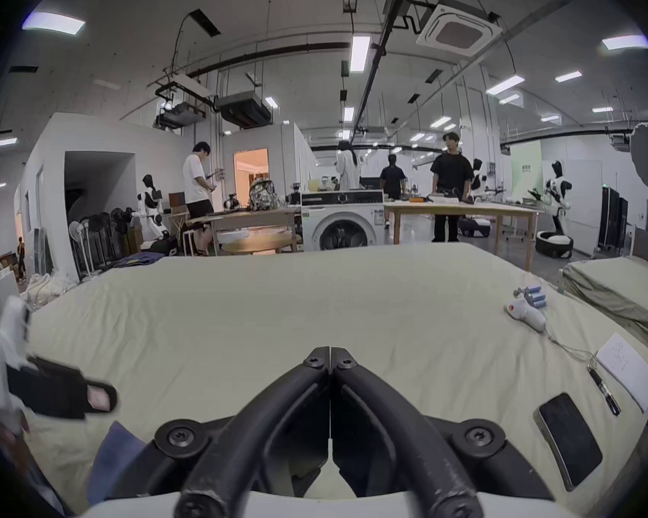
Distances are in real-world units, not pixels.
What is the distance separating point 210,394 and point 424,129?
31.251ft

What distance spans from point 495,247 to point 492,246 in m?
1.22

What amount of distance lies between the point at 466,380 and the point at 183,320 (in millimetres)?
630

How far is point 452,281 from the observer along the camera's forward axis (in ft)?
1.97

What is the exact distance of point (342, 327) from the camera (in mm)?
447

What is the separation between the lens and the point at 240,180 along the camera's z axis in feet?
21.06

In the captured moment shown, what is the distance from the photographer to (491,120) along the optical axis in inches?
168.90

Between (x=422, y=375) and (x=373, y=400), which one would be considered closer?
(x=373, y=400)

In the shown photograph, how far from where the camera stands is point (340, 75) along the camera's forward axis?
5.76 m

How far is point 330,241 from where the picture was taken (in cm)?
158.4

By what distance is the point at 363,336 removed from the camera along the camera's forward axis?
0.41 meters

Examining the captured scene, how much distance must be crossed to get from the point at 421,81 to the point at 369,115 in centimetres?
264.8

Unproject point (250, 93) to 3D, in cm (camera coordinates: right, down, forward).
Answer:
(-184.0, -405.7, 407.6)

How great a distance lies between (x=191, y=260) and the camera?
100.8cm

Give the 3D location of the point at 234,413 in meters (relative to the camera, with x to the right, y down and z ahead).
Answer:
(-0.133, 0.227, 0.246)

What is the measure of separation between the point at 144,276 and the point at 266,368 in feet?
2.70

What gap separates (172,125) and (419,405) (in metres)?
7.31

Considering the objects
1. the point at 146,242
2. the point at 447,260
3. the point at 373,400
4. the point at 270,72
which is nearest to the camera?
the point at 373,400

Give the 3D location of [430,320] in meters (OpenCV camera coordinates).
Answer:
(0.236, 0.138, 0.432)

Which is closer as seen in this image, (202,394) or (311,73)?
(202,394)

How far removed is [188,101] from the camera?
13.095ft

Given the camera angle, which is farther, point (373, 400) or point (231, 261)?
point (231, 261)

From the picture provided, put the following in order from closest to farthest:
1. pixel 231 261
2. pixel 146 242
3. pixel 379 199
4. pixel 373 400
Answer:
pixel 373 400
pixel 231 261
pixel 379 199
pixel 146 242
